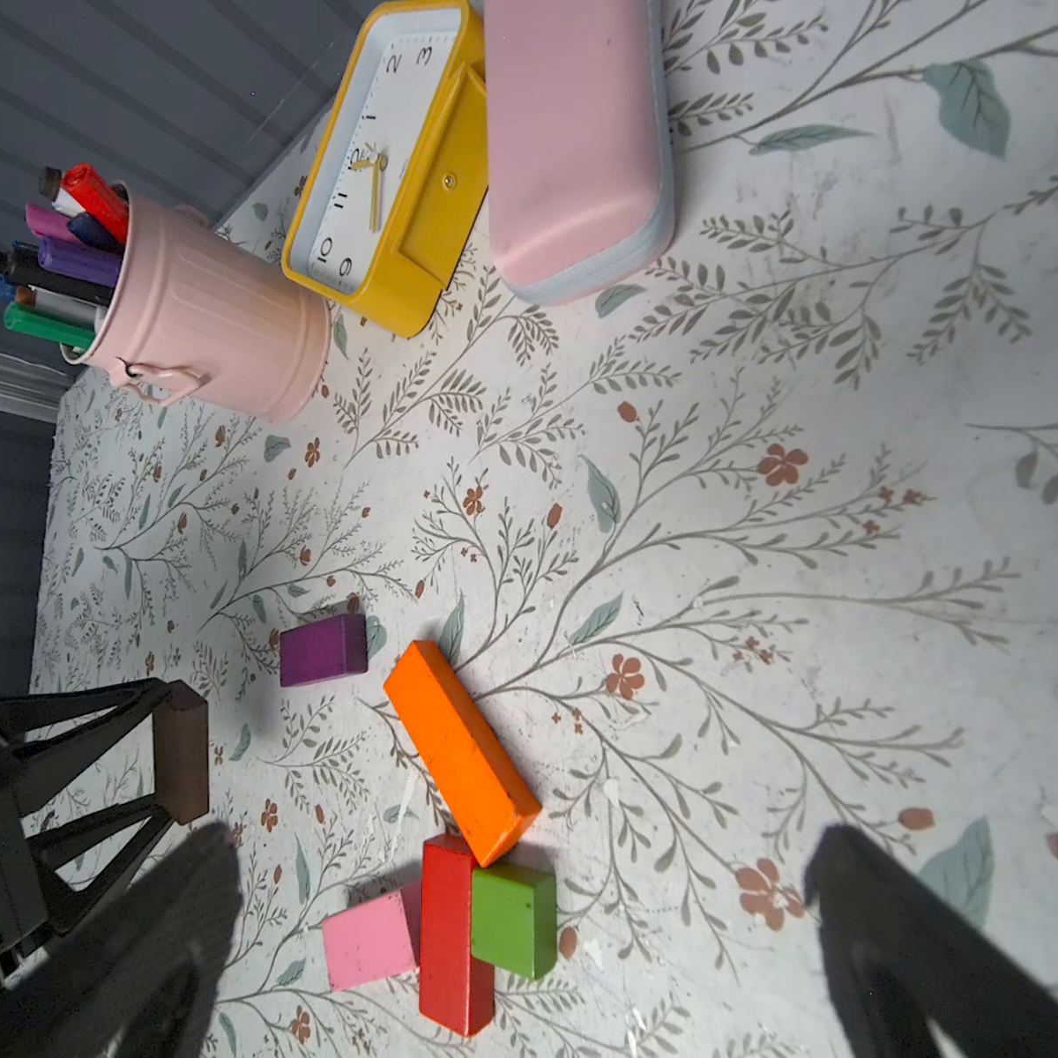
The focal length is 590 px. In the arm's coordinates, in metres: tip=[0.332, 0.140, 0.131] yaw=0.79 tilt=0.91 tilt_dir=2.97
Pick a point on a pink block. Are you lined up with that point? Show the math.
Pink block: at (375, 931)
Where the gripper would land, going straight down: (763, 768)
Error right in the image ≈ -0.169 m
Error up in the image ≈ -0.076 m
Image right, in the arm's axes = (cos(yaw), sin(yaw)) = (cos(0.79), sin(0.79)) = (0.704, 0.710)
Image up, in the arm's axes = (-sin(yaw), cos(yaw)) = (-0.710, 0.704)
Move = error right × image right + error up × image up = -0.169 × (0.704, 0.710) + (-0.076) × (-0.710, 0.704) = (-0.065, -0.173) m
New position = tip + move = (0.332, 0.140) + (-0.065, -0.173) = (0.267, -0.033) m
Distance to move = √((-0.065)² + (-0.173)²) = 0.185 m
Lined up (within 0.02 m)? 0.185 ≥ 0.02, so no
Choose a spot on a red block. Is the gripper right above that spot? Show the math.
Red block: at (457, 979)
Where the gripper would land, going straight down: (763, 768)
Error right in the image ≈ -0.121 m
Error up in the image ≈ -0.081 m
Image right, in the arm's axes = (cos(yaw), sin(yaw)) = (cos(0.79), sin(0.79)) = (0.704, 0.710)
Image up, in the arm's axes = (-sin(yaw), cos(yaw)) = (-0.710, 0.704)
Move = error right × image right + error up × image up = -0.121 × (0.704, 0.710) + (-0.081) × (-0.710, 0.704) = (-0.028, -0.143) m
New position = tip + move = (0.332, 0.140) + (-0.028, -0.143) = (0.304, -0.003) m
Distance to move = √((-0.028)² + (-0.143)²) = 0.146 m
Lined up (within 0.02 m)? 0.146 ≥ 0.02, so no
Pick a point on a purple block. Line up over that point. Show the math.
Purple block: at (322, 651)
Where the gripper would land, going straight down: (763, 768)
Error right in the image ≈ -0.219 m
Error up in the image ≈ 0.036 m
Image right, in the arm's axes = (cos(yaw), sin(yaw)) = (cos(0.79), sin(0.79)) = (0.704, 0.710)
Image up, in the arm's axes = (-sin(yaw), cos(yaw)) = (-0.710, 0.704)
Move = error right × image right + error up × image up = -0.219 × (0.704, 0.710) + 0.036 × (-0.710, 0.704) = (-0.180, -0.130) m
New position = tip + move = (0.332, 0.140) + (-0.180, -0.130) = (0.152, 0.010) m
Distance to move = √((-0.180)² + (-0.130)²) = 0.222 m
Already lined up (within 0.02 m)? 0.222 ≥ 0.02, so no
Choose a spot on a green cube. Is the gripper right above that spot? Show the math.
Green cube: at (516, 916)
Where the gripper would land, going straight down: (763, 768)
Error right in the image ≈ -0.090 m
Error up in the image ≈ -0.054 m
Image right, in the arm's axes = (cos(yaw), sin(yaw)) = (cos(0.79), sin(0.79)) = (0.704, 0.710)
Image up, in the arm's axes = (-sin(yaw), cos(yaw)) = (-0.710, 0.704)
Move = error right × image right + error up × image up = -0.090 × (0.704, 0.710) + (-0.054) × (-0.710, 0.704) = (-0.025, -0.102) m
New position = tip + move = (0.332, 0.140) + (-0.025, -0.102) = (0.307, 0.038) m
Distance to move = √((-0.025)² + (-0.102)²) = 0.105 m
Lined up (within 0.02 m)? 0.105 ≥ 0.02, so no
